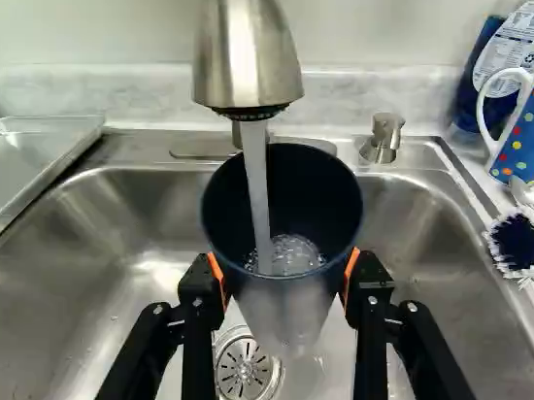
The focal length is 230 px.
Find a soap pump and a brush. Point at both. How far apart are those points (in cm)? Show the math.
Soap pump: pixel (384, 139), depth ≈ 32.7 cm
Brush: pixel (526, 245), depth ≈ 20.2 cm
Gap in the image plane ≈ 14.6 cm
Depth gap = 32.7 − 20.2 = 12.5 cm
Straight-line distance = √(gap in the image plane² + depth gap²) = √(14.6² + 12.5²) = 19.2 cm
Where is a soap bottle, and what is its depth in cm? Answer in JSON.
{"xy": [508, 50], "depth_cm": 27.8}
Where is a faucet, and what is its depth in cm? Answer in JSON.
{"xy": [246, 45], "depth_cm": 9.2}
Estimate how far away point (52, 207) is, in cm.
31.0
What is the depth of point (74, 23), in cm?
34.7
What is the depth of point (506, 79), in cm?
28.3
